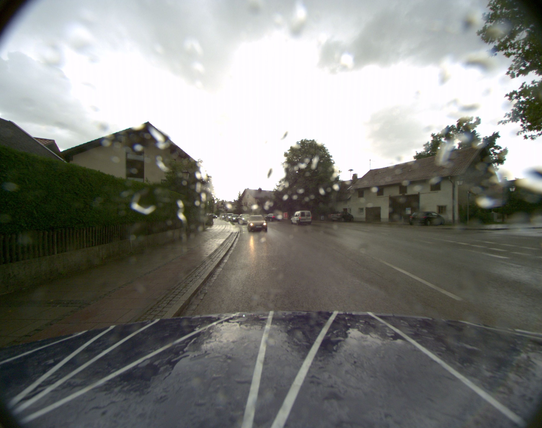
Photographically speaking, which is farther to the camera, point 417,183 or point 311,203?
point 311,203

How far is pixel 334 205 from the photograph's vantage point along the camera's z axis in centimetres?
3508

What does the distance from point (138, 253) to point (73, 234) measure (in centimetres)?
267

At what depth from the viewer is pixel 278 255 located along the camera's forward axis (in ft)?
24.9

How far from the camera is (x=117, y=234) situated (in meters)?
6.18

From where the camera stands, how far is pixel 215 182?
16.8m

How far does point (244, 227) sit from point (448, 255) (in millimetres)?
18626

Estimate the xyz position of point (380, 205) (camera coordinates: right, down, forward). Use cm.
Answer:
(1567, -149, 2761)

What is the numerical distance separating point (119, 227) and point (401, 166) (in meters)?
34.6

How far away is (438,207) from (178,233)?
26.7m

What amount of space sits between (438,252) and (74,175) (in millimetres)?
11780

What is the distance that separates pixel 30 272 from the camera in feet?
12.3

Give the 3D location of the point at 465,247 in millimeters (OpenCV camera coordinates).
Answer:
(8309, 1334, 8164)

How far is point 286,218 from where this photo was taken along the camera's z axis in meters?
41.2

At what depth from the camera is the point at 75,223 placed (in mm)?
4670

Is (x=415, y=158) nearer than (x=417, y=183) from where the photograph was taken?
No

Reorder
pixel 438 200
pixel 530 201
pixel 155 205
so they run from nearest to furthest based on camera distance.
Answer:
pixel 155 205, pixel 438 200, pixel 530 201

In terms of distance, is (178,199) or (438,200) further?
(438,200)

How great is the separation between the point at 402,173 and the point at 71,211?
32.4 meters

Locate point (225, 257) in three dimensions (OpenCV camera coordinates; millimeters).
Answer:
(-1775, 1578, 7289)

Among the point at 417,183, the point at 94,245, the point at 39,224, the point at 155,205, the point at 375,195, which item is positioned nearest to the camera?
the point at 39,224

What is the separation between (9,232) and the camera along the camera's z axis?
3.43 meters

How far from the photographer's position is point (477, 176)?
908 inches
